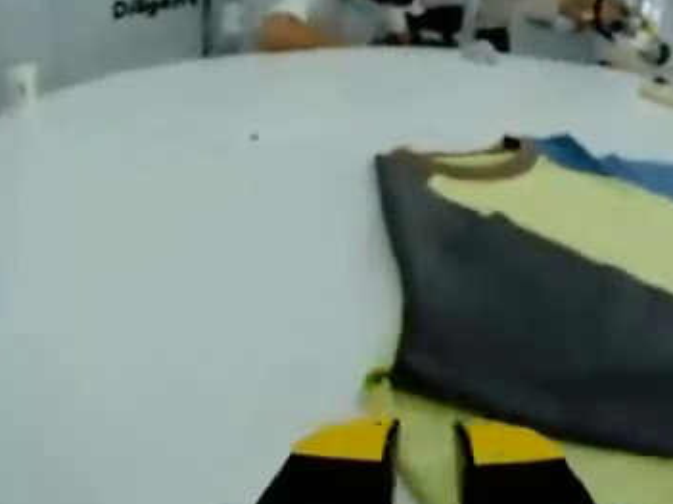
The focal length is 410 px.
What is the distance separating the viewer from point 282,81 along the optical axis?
23.00 inches

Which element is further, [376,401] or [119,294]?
[119,294]

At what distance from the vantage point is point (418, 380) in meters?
0.148

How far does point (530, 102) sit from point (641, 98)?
23.71 inches

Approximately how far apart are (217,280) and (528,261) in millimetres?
169

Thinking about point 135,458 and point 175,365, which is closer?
point 135,458

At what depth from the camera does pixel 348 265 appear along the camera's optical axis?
0.216 m

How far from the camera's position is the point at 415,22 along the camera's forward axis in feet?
7.220

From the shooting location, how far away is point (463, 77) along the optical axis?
2.249 feet

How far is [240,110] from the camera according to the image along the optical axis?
455mm

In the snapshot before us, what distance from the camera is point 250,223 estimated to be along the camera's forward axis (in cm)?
25.1

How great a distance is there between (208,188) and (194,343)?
14.8cm

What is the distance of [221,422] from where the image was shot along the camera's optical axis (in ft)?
0.460

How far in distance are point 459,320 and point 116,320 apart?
0.542 feet

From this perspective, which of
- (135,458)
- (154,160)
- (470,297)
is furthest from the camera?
(154,160)

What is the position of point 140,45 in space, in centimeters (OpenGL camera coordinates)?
(-123.4, 118.8, -201.5)

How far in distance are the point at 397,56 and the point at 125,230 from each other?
0.788 metres

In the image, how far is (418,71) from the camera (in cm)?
69.3

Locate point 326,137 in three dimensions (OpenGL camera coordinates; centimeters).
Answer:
(-1.1, 10.8, -37.6)

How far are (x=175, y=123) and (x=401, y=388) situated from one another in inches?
15.42

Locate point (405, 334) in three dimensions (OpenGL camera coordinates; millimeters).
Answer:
(28, -34, -165)

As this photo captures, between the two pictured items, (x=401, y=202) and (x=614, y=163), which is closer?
(x=401, y=202)

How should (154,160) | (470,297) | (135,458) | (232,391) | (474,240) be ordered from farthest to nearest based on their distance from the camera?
(154,160)
(474,240)
(470,297)
(232,391)
(135,458)
